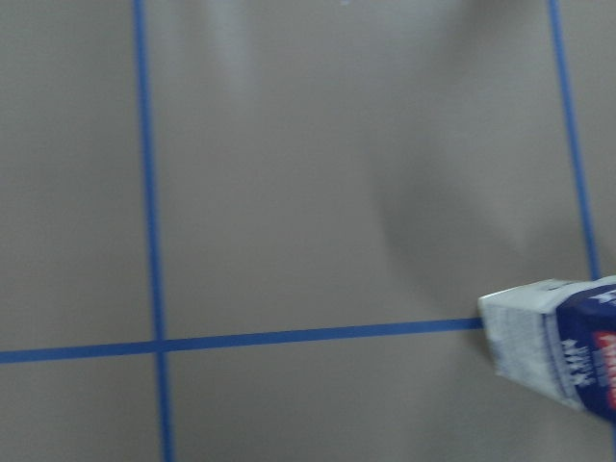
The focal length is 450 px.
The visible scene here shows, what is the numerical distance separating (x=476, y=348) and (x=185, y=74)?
0.357 metres

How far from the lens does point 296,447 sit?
37.8cm

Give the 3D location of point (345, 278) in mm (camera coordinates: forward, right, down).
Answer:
(394, 32, 40)

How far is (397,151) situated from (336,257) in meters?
0.111

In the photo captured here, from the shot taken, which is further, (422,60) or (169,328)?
(422,60)

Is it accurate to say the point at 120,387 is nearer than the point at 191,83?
Yes

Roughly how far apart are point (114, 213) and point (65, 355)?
125 mm

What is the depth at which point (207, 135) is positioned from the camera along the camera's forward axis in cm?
39.7

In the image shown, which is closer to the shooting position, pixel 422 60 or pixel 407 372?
pixel 407 372

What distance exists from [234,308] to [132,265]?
0.310 ft

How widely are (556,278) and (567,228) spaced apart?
4.8 cm

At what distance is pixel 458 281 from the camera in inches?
15.78

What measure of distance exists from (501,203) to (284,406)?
26.5cm

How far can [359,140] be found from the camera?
40.6 centimetres

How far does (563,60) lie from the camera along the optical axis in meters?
0.427

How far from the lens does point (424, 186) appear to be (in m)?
0.406

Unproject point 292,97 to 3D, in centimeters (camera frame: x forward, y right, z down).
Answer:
(40.5, -1.5, -12.3)

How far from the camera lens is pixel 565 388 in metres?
0.307

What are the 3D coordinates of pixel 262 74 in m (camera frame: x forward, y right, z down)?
(0.405, -0.042, -0.144)

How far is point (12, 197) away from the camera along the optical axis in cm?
38.1

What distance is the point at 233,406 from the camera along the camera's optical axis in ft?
1.239
